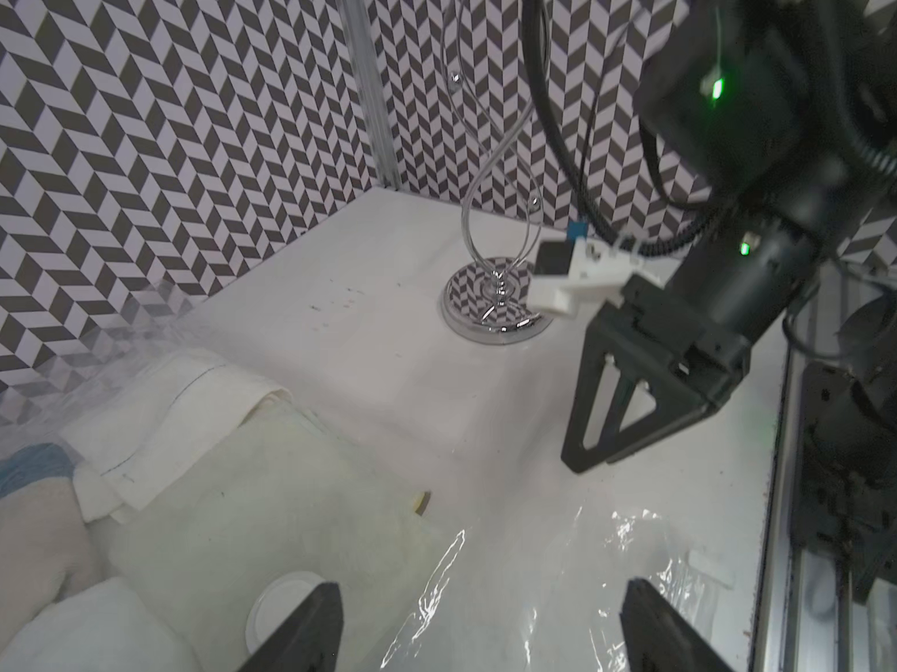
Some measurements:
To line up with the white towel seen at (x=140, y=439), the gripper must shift left.
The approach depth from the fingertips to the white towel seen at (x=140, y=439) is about 225mm.
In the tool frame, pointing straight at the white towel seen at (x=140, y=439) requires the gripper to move down.
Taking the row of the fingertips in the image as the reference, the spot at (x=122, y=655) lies below it.
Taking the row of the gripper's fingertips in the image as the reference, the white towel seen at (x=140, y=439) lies above it.
